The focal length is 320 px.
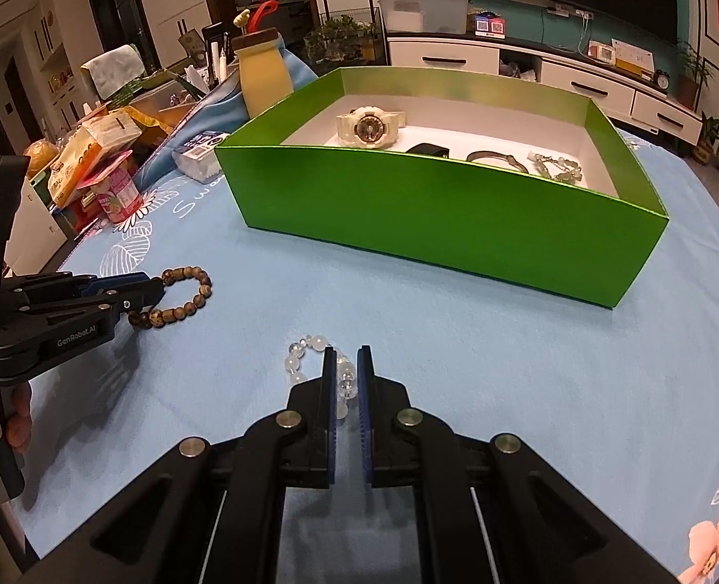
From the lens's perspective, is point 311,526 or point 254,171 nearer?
point 311,526

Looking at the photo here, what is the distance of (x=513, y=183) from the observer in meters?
0.125

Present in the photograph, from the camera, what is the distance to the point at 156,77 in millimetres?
372

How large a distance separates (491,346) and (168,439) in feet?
0.587

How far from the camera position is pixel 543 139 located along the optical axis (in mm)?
260

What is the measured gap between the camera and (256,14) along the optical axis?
27.3cm

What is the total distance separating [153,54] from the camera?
187.3 cm

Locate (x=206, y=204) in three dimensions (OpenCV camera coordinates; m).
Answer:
(-0.146, -0.083, 0.270)

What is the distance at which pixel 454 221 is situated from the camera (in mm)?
158

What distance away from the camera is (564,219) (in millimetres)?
126

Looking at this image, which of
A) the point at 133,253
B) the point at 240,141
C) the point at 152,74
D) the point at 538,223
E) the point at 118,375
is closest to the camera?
the point at 538,223

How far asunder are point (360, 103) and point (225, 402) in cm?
32.5

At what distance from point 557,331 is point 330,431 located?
0.464ft

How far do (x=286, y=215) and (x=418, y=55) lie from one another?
1677 mm

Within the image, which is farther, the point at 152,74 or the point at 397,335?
the point at 152,74

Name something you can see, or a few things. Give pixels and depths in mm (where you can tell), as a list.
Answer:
- dark band [496, 155]
- pale bead string [558, 167]
- clear bead bracelet [303, 350]
- white chunky watch [370, 126]: 271 mm

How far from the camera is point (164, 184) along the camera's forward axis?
313 mm

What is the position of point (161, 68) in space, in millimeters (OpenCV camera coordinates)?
(-1865, -2094, 1988)
